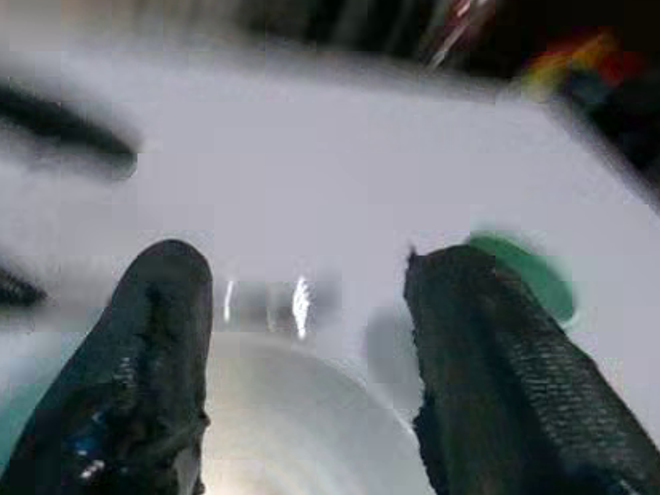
The actual distance between pixel (320, 473) and pixel (505, 275) is close to 25.2 cm.
The camera sees pixel (342, 380) at a depth of 33.4 cm.
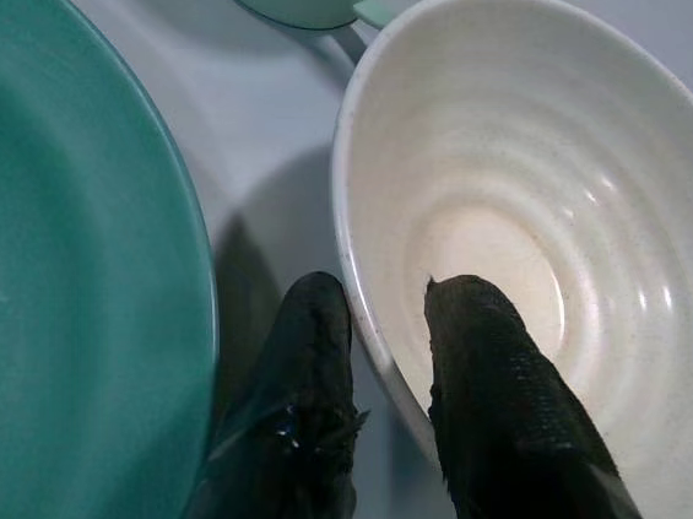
The actual distance between pixel (129, 503) and pixel (486, 263) is close to 12.3 cm.
The camera sees pixel (129, 503) at a depth of 8.9 cm.
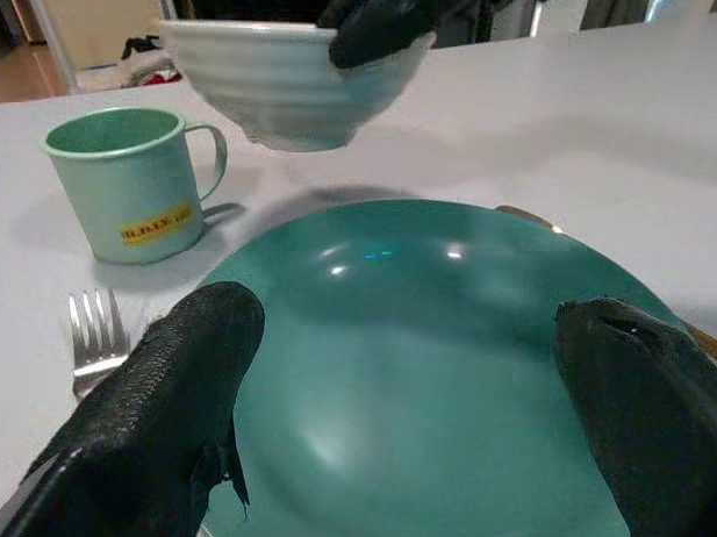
The actual distance between pixel (249, 36) and pixel (377, 493) is close to 19.4 cm.
The camera sees pixel (293, 191) at a depth of 38.0 cm.
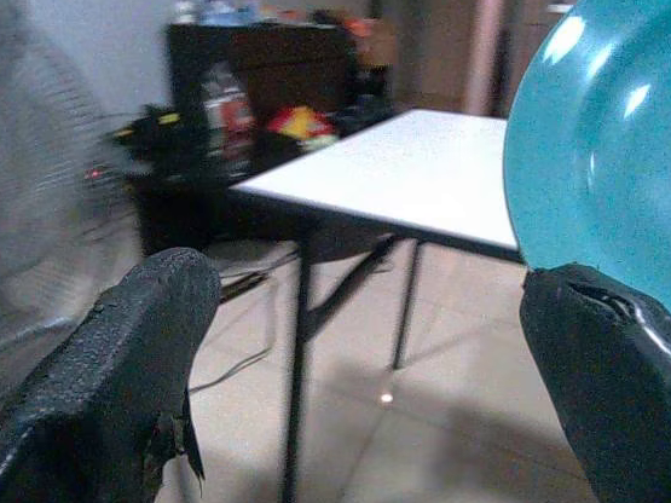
The actual distance between pixel (646, 410) and pixel (549, 290) is close to 2.6 cm.
The camera sees pixel (646, 410) at a depth of 6.7 cm.
